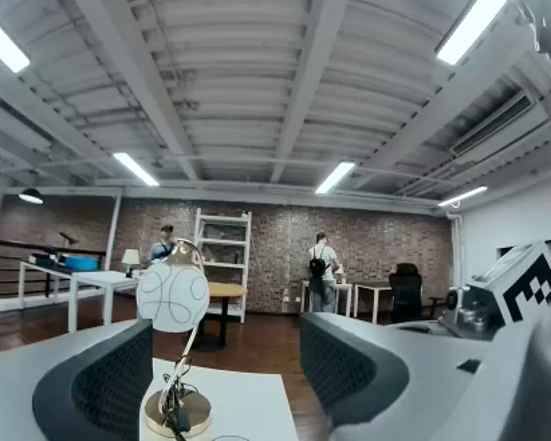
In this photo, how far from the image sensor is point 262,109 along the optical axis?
2.44m

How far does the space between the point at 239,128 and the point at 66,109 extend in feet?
8.77

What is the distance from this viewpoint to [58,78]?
1.19 m

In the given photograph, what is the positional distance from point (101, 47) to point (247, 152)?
8.904ft

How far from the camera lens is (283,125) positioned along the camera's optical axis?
2.68 m

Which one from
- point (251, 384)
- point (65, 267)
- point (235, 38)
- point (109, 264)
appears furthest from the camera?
point (109, 264)

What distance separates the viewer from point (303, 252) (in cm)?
450.9

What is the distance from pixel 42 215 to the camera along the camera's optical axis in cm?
338.7

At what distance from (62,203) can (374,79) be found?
23.599 ft

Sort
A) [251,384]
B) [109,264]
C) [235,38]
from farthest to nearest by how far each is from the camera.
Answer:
[109,264], [235,38], [251,384]

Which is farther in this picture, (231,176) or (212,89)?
(231,176)

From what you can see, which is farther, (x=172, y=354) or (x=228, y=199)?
(x=228, y=199)

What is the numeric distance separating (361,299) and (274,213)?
282.0 centimetres

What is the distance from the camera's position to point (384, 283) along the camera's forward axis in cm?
442.0

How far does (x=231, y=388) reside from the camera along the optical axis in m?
0.48

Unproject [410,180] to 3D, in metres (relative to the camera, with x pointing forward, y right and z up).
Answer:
(4.312, 3.065, 0.867)

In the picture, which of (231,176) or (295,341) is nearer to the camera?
(295,341)

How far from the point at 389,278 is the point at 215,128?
3345mm

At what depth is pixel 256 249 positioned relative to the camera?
4351mm

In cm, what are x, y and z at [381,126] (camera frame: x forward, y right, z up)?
(279.1, 160.3, 134.4)

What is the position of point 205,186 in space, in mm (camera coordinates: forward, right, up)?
(4194, -1505, 745)

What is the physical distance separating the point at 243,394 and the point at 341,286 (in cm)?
377.6

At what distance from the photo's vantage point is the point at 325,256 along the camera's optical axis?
3526 mm
